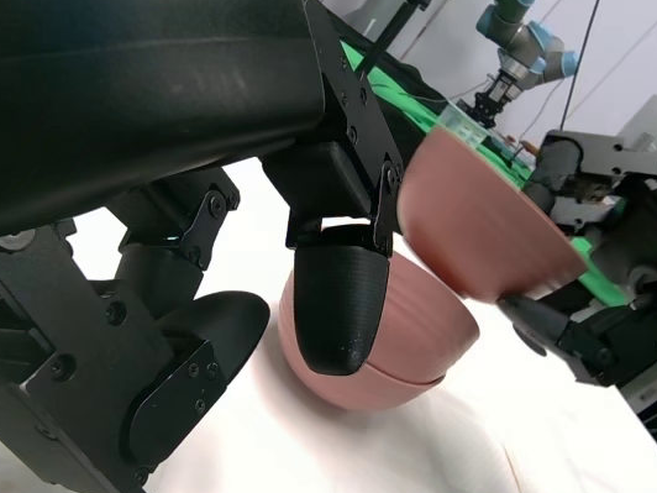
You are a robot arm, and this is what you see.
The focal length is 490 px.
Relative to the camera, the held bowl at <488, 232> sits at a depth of 9.5 inches.
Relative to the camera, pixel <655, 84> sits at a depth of 81.4 inches.
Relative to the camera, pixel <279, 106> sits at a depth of 3.2 inches.
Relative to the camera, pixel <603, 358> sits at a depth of 9.1 inches.
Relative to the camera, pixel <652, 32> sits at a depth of 78.2 inches.
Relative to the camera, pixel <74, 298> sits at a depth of 3.2 inches.
